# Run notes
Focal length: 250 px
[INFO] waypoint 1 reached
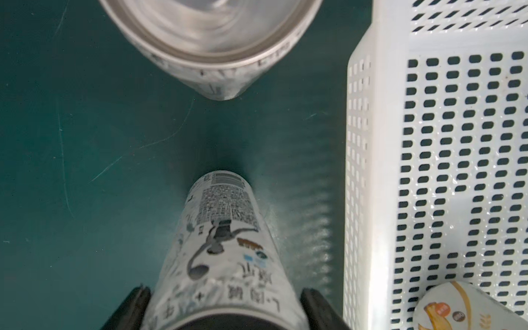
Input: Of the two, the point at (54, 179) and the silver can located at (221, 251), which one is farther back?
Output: the point at (54, 179)
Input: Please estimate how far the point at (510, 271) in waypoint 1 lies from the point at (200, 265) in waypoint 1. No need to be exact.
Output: about 296 mm
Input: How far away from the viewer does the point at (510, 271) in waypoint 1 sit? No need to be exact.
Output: about 252 mm
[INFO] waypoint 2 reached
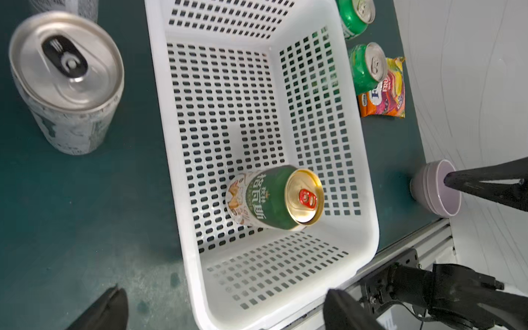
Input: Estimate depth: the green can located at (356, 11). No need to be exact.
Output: about 361 mm
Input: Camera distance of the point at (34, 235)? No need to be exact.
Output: about 203 mm
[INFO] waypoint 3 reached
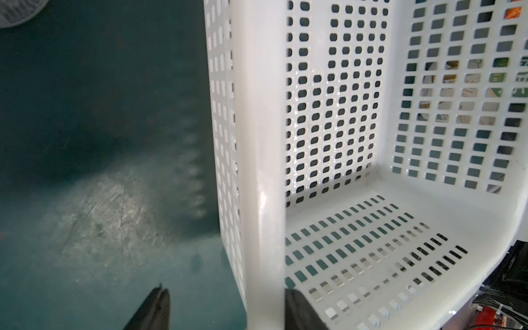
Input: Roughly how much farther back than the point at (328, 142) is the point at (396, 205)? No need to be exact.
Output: about 41 mm
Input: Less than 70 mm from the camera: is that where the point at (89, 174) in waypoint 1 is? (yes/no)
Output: no
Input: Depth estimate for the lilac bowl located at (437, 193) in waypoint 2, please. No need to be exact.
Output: about 580 mm
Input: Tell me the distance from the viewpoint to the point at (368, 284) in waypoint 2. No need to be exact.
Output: about 486 mm
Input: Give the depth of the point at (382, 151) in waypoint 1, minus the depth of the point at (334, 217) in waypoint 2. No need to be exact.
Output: -271 mm
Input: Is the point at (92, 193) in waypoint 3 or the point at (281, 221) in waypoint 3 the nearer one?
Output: the point at (281, 221) in waypoint 3
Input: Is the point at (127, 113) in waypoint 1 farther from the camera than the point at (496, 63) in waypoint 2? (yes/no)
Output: no
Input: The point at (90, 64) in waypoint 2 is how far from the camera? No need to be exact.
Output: about 133 mm
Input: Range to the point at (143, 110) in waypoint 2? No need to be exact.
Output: about 277 mm
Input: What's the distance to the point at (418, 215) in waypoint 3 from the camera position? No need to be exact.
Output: about 258 mm
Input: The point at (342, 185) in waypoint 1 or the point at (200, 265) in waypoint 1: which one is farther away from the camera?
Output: the point at (342, 185) in waypoint 1
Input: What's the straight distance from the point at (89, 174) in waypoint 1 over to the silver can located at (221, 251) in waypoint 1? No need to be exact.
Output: about 164 mm
